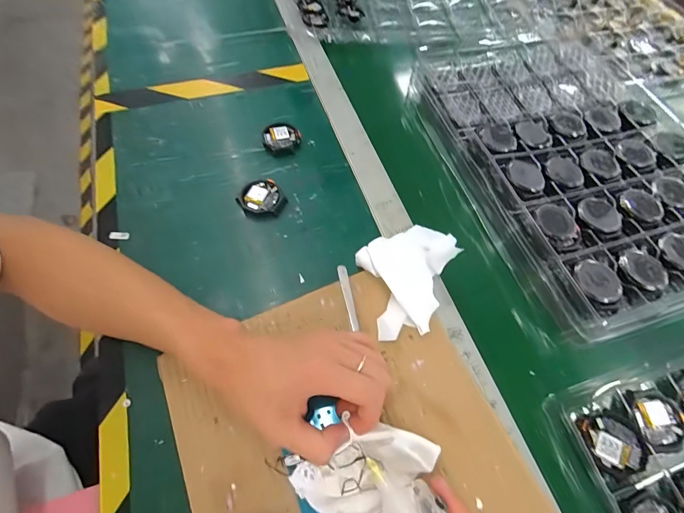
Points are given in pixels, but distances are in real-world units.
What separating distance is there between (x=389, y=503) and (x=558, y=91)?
0.57 meters

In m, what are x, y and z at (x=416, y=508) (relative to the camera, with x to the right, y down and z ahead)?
(0.045, 0.149, 0.198)

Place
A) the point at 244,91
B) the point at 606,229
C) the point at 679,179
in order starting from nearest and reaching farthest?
the point at 606,229, the point at 679,179, the point at 244,91

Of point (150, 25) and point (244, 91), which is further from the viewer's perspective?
point (150, 25)

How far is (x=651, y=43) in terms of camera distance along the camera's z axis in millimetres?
611

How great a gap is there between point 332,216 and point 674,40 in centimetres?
74.4

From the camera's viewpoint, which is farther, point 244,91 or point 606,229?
point 244,91

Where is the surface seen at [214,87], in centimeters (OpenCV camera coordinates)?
(-19.3, -25.8, 53.7)

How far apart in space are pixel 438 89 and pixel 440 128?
5.0 cm

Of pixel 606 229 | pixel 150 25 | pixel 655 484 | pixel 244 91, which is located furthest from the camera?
pixel 150 25

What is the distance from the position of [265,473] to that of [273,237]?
22.9cm

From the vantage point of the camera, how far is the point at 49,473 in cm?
37.1

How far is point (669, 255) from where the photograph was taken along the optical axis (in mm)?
350

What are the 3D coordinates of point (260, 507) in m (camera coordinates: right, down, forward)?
(-0.061, 0.191, 0.258)

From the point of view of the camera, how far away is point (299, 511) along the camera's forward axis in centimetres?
25.6

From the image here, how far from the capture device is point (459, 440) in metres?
0.28

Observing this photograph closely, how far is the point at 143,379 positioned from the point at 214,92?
42.1 centimetres

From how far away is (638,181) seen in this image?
40.6cm

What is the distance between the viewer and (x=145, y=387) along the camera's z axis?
12.17 inches

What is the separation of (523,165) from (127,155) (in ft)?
1.61

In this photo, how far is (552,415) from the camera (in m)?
0.31

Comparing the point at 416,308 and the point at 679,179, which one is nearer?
the point at 416,308

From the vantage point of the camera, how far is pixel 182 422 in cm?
29.1
